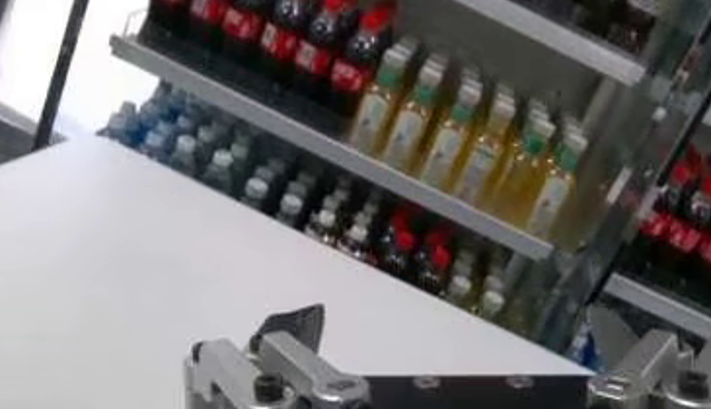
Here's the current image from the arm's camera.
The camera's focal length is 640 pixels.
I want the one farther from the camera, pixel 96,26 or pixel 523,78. pixel 96,26
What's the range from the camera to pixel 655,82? 98.8 cm
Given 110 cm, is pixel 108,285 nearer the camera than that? yes
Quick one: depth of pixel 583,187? 112.0 cm
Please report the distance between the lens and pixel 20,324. 44.6 cm
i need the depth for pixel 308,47 113.7 cm
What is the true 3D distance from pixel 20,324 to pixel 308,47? 78.9 cm
